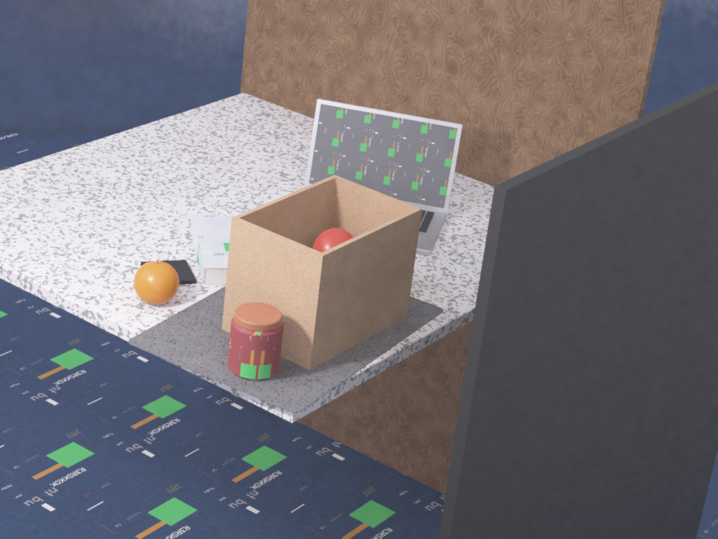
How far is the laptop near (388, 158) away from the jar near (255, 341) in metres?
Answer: approx. 0.87 m
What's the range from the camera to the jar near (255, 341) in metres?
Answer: approx. 2.82 m
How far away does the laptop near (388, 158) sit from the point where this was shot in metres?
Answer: approx. 3.57 m
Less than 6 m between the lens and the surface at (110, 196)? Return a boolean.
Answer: true
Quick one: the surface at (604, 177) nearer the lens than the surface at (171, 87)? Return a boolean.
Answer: true
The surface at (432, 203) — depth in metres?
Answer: approx. 3.57 m
